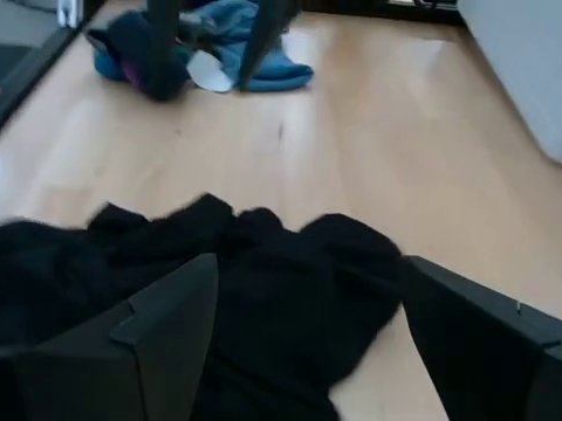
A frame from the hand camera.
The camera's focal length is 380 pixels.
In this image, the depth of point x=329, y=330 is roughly 7in.
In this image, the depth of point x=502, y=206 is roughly 12in.
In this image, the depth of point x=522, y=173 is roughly 13in.
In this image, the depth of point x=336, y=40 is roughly 20in.
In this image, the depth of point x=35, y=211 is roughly 10in.
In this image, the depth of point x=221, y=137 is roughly 13in.
